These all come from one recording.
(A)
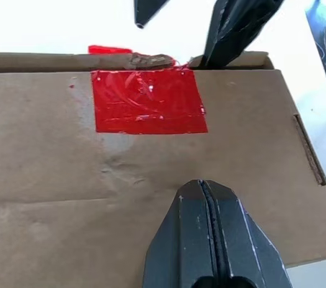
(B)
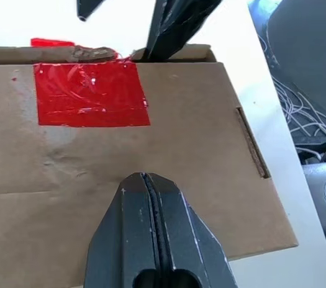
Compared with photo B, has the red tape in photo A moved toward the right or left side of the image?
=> Right.
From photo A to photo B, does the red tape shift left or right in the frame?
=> Left.
